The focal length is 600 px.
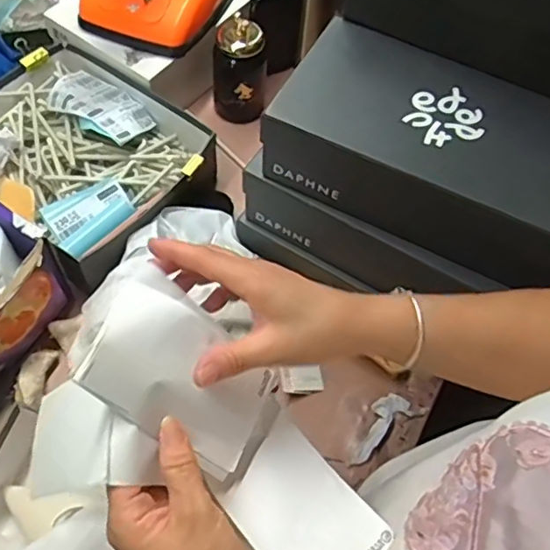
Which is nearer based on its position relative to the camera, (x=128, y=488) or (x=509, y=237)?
(x=128, y=488)

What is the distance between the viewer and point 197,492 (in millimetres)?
355

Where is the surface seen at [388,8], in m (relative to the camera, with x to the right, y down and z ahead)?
(0.106, -0.253, 0.569)

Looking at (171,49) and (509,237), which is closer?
(509,237)

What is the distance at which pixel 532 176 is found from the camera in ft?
1.739

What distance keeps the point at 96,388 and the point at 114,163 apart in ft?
1.742

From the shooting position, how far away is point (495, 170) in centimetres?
53.5

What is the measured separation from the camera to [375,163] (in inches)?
21.12

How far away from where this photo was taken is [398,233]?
0.603 metres

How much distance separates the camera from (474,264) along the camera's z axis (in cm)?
58.3

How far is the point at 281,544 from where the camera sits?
0.390m

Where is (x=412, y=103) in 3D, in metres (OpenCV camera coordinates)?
(0.127, -0.161, 0.568)

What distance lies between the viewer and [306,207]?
0.639 m

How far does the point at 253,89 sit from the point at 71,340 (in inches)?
17.63

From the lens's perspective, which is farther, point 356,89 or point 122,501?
point 356,89

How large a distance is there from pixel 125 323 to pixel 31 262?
12.52 inches

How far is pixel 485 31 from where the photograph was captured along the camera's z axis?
0.536 m

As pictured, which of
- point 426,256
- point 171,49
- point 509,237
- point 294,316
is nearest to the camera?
point 294,316

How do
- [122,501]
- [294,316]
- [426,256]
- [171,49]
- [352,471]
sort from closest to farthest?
1. [122,501]
2. [294,316]
3. [426,256]
4. [352,471]
5. [171,49]

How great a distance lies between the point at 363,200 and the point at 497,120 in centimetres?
13.7

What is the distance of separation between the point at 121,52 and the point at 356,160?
0.454 metres

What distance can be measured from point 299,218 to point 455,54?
0.223 meters

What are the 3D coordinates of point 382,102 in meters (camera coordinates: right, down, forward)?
(0.099, -0.162, 0.565)
